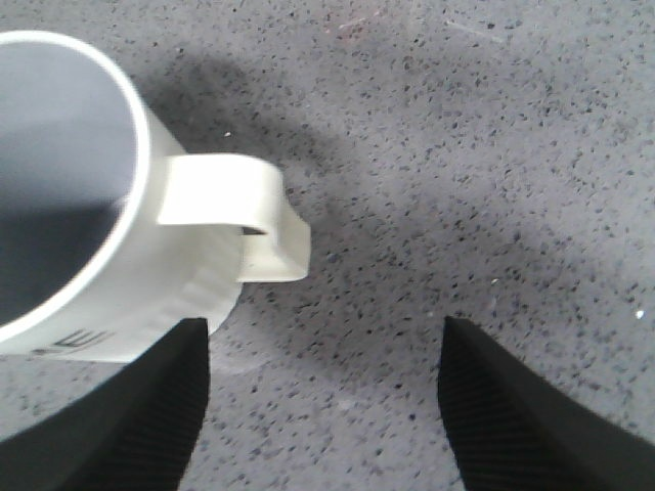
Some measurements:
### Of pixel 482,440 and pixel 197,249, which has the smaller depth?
Pretty sure it's pixel 482,440.

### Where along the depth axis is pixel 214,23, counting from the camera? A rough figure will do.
It's about 258 mm away.

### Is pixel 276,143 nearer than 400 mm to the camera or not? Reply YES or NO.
YES

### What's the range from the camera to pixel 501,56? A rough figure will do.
About 231 mm from the camera.

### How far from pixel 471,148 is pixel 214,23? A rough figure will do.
Straight line: 144 mm.

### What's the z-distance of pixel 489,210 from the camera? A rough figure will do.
Roughly 211 mm from the viewpoint.

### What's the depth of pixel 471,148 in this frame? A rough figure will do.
Approximately 220 mm.

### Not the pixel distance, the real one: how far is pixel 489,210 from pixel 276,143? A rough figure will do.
I'd say 99 mm.

